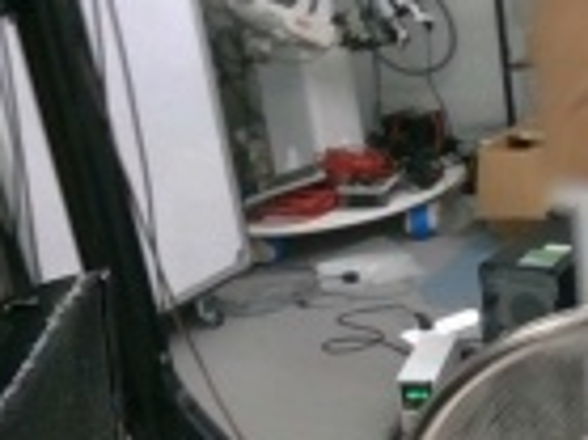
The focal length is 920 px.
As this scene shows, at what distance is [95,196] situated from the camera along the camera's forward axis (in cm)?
143.0

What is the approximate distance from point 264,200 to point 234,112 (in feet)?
1.199

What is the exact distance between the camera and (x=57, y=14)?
1.364 metres

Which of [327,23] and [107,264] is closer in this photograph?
[107,264]

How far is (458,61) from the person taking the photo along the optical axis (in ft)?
11.264

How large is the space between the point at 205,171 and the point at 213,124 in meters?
0.142

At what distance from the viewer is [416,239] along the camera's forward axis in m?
2.997

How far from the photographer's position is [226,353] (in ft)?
7.888

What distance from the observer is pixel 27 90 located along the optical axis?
1.470m

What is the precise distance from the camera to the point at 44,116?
1422mm

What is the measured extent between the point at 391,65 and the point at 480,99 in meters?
0.370

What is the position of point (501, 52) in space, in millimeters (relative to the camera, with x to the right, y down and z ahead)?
(746, -594, 3332)

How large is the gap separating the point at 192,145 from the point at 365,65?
3.615 ft

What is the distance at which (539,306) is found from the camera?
1620 mm

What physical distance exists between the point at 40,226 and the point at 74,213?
3.40 inches

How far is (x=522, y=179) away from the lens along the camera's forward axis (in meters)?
2.580

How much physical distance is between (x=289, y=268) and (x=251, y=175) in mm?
440

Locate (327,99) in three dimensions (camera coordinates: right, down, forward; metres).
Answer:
(0.121, -0.412, 3.234)

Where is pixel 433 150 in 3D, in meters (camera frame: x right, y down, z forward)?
(0.500, -0.244, 3.293)
